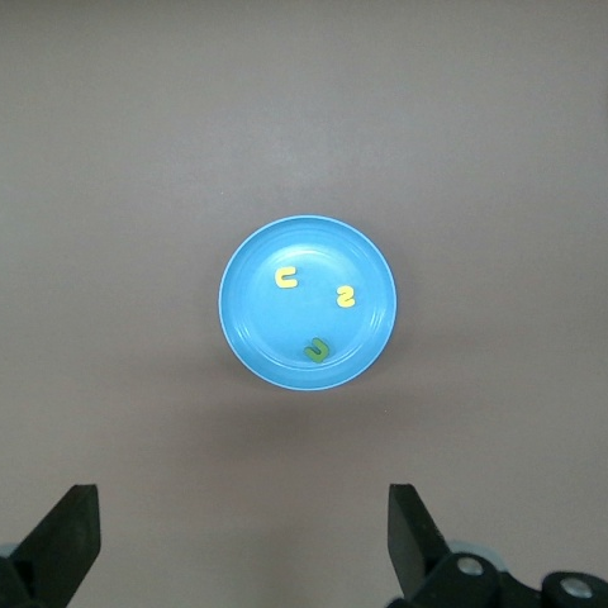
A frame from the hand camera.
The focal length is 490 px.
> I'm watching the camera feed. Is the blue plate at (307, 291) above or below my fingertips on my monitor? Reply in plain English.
The blue plate at (307, 291) appears above the fingertips in the picture.
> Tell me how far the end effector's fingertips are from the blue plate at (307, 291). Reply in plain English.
About 41.1cm from the blue plate.
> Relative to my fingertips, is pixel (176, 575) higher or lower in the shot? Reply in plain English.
In the shot, pixel (176, 575) appears lower than the fingertips.
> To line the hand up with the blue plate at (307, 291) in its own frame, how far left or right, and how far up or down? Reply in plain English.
The gripper should go 4.5cm right and 4.7cm up.
